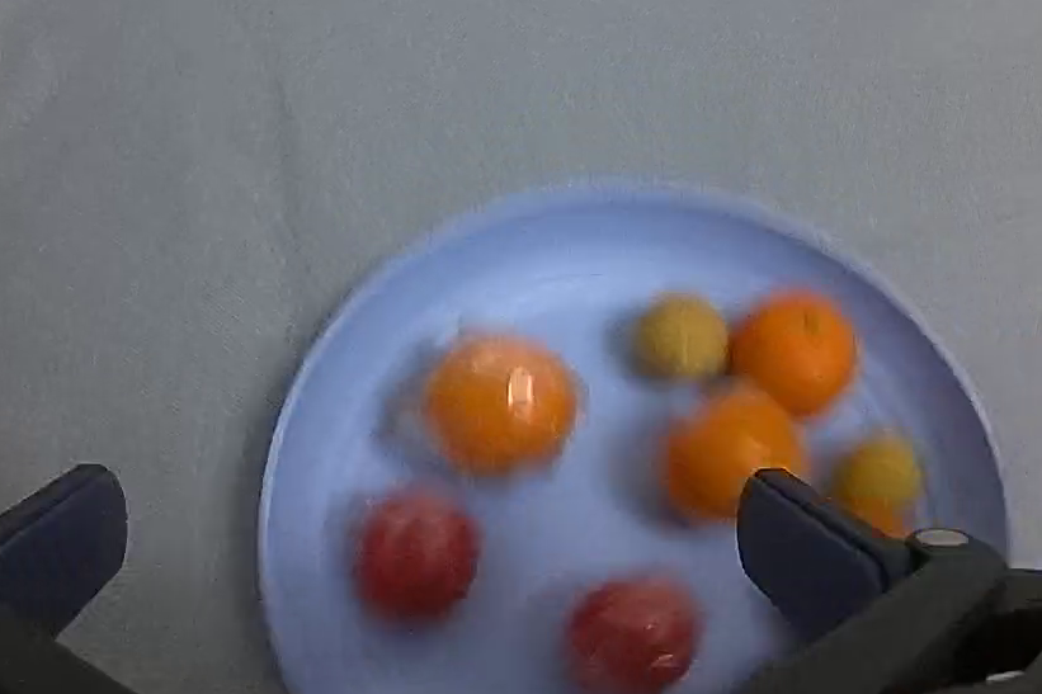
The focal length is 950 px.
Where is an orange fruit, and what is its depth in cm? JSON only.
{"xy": [736, 434], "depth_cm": 23.1}
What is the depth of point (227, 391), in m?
0.27
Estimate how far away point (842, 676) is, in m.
0.07
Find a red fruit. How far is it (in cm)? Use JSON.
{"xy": [631, 635], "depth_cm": 20.7}
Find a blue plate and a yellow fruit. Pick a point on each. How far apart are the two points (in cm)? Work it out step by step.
Blue plate: at (561, 268), depth: about 27.9 cm
Yellow fruit: at (680, 338), depth: about 25.7 cm
Offset in the image plane: about 3.7 cm
Depth offset = 27.9 - 25.7 = 2.2 cm
Distance = sqrt(offset in the image plane^2 + depth offset^2) = sqrt(3.7^2 + 2.2^2) = 4.3 cm
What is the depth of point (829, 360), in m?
0.24
